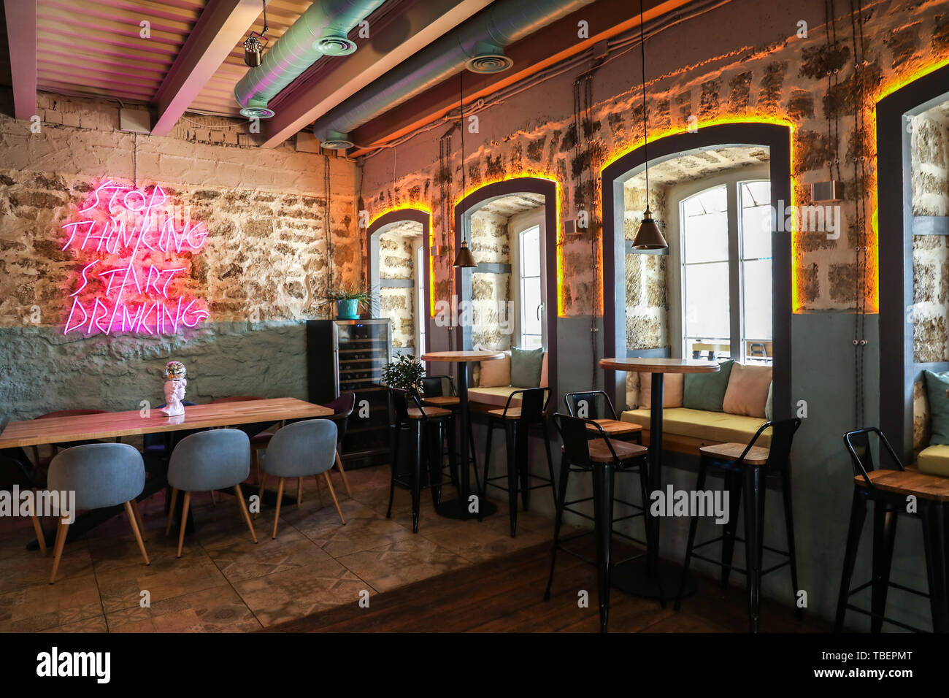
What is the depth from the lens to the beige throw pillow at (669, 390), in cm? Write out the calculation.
Opposite edges: (639, 390), (683, 390)
Physical span parallel to the image plane ≈ 33.4 cm
Apparent span = 683 - 639 = 44 px
Focal length ≈ 640 px
Distance = focal length · physical span / apparent span = 640 · 33.4 / 44 = 485.8 cm
